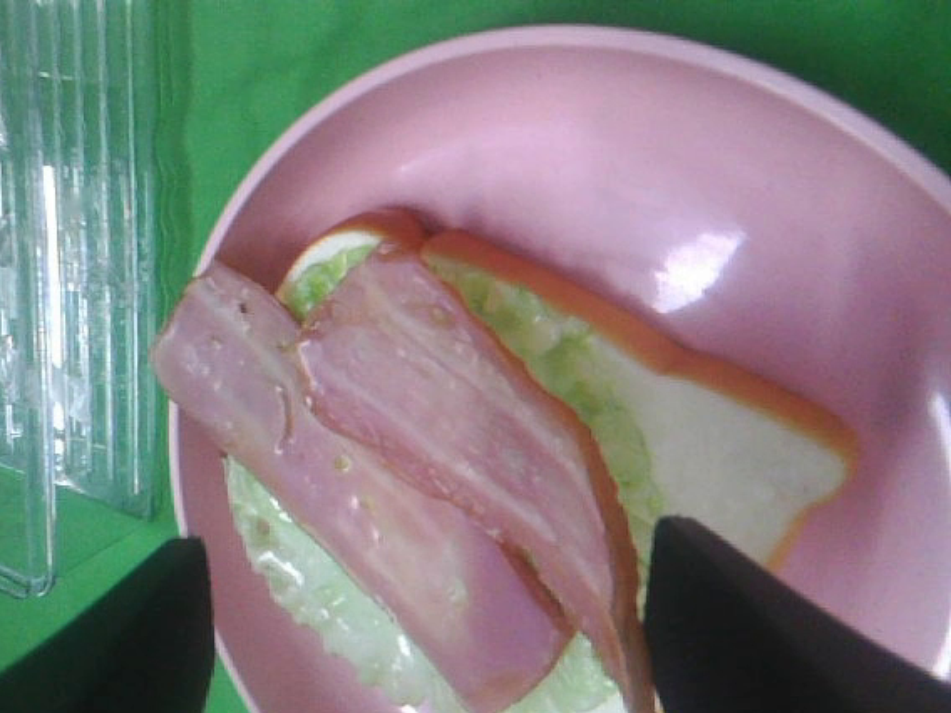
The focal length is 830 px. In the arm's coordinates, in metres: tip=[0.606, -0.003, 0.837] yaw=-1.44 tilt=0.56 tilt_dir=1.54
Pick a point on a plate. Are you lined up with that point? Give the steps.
Plate: at (695, 184)
Spot straight below the gripper: (610, 417)
Error right in the image ≈ 0.014 m
Error up in the image ≈ 0.053 m
Image right, in the arm's axes = (cos(yaw), sin(yaw)) = (cos(-1.44), sin(-1.44)) = (0.130, -0.991)
Image up, in the arm's axes = (-sin(yaw), cos(yaw)) = (0.991, 0.130)
Move = error right · image right + error up · image up = 0.014 · (0.130, -0.991) + 0.053 · (0.991, 0.130) = (0.054, -0.007) m
Target = tip + move = (0.606, -0.003) + (0.054, -0.007) = (0.660, -0.010) m
Distance to move = √(0.054² + (-0.007)²) = 0.054 m
Lined up (within 0.02 m)? 0.054 ≥ 0.02, so no
